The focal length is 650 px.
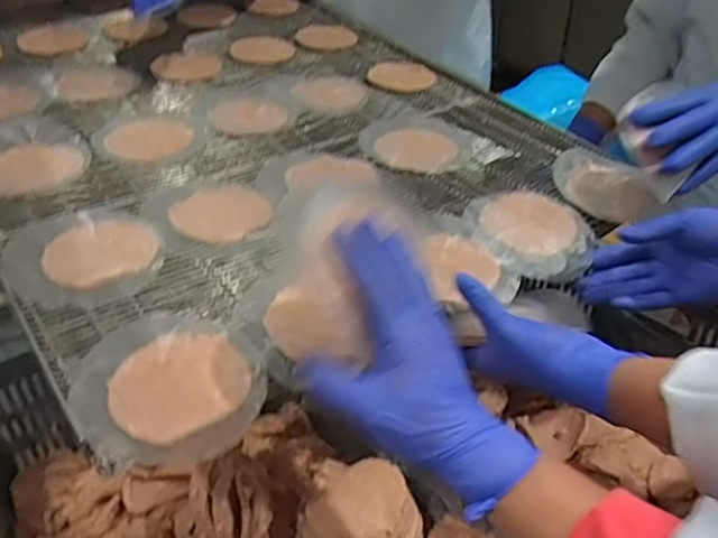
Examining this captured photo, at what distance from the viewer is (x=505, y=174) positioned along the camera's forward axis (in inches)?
27.22

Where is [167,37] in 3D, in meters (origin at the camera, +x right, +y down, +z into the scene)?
(-0.274, -0.332, 0.932)

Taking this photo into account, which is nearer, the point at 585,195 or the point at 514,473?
the point at 514,473

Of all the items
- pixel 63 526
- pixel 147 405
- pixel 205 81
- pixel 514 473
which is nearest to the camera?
pixel 514 473

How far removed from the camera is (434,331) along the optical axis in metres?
0.407

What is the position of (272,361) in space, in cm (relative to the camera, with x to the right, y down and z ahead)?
(-6.0, 6.4, 45.2)

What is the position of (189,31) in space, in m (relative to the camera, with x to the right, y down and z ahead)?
(-0.246, -0.344, 0.944)

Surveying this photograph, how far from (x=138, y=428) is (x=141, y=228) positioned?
0.213 metres

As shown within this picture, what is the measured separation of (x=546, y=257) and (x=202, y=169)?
352 millimetres

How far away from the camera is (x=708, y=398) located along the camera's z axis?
355 millimetres

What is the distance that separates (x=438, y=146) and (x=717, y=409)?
431 mm

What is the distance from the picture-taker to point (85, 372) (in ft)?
1.442

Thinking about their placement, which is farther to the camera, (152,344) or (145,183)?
(145,183)

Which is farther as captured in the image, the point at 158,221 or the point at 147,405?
the point at 158,221

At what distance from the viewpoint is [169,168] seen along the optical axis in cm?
66.4

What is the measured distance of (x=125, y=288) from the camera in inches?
20.15

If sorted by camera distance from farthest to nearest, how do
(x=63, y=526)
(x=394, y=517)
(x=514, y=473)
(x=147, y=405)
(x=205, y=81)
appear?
(x=205, y=81), (x=63, y=526), (x=394, y=517), (x=147, y=405), (x=514, y=473)

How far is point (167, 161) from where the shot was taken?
0.670 meters

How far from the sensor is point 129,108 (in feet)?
2.527

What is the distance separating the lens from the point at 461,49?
1.226m

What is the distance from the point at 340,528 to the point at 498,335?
201 mm

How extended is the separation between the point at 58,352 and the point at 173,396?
0.322 ft

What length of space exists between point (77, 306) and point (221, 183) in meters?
0.211
